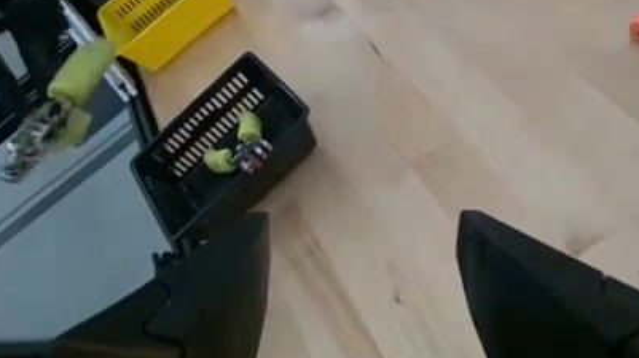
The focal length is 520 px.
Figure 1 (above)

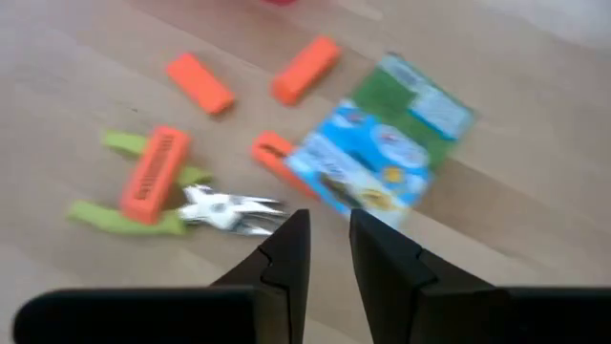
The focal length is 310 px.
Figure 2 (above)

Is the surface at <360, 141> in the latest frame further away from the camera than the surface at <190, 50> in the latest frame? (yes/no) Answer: no
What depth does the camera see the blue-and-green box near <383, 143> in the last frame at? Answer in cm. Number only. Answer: 18.6
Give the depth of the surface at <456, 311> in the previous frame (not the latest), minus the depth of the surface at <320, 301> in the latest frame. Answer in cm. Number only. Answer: 15.2
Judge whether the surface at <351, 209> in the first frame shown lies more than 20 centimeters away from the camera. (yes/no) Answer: yes
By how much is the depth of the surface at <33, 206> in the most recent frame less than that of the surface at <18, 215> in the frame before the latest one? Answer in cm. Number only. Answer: 188.4
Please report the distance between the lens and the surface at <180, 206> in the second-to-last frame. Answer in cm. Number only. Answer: 47.3
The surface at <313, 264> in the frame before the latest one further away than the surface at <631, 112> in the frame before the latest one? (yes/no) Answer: yes
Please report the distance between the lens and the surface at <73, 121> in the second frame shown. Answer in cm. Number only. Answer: 21.7
